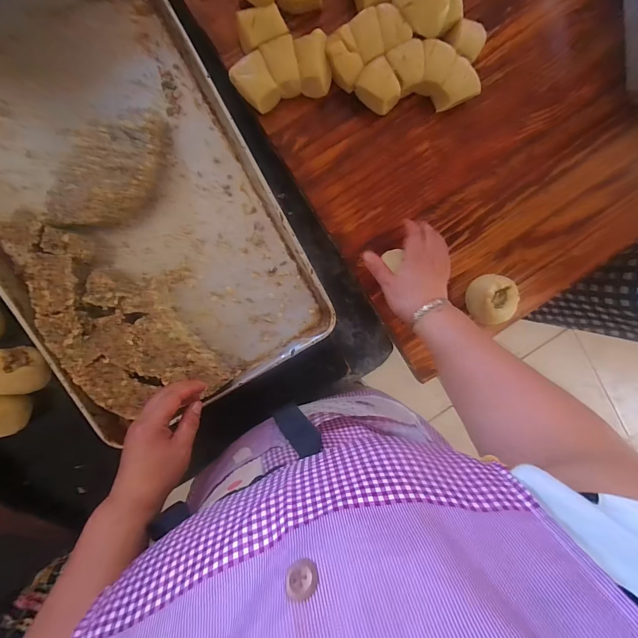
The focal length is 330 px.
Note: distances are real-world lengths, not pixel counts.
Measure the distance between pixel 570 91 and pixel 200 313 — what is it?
2.300ft

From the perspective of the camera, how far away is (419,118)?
0.513 m

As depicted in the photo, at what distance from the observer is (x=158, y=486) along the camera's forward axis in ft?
1.121

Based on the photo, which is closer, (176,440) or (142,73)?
(176,440)

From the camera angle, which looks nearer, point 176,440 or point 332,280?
point 176,440

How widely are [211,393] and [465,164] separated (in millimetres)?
536

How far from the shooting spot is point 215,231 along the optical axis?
21.08 inches

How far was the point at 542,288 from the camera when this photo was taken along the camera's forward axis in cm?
55.9

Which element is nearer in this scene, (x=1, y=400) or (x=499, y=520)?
(x=499, y=520)

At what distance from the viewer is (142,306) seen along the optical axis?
48.2 cm

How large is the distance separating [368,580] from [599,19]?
32.26 inches

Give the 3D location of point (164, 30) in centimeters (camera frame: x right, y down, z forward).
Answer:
(-22.8, -42.4, 49.2)

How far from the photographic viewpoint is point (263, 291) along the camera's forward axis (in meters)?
0.549

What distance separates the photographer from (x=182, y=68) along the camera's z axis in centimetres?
50.1

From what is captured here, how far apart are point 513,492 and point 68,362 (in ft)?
1.815

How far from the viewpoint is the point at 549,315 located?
0.843 m

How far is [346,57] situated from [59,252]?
1.589 feet

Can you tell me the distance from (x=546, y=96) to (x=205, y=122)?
0.543 m

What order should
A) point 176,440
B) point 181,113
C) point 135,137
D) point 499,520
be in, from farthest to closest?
point 181,113
point 135,137
point 176,440
point 499,520

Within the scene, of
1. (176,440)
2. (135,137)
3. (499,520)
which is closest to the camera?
(499,520)

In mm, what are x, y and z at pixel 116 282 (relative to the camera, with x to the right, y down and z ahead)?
(-292, -53, 483)

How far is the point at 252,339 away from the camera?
553 mm

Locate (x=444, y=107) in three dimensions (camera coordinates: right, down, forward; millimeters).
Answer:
(182, -307, 486)
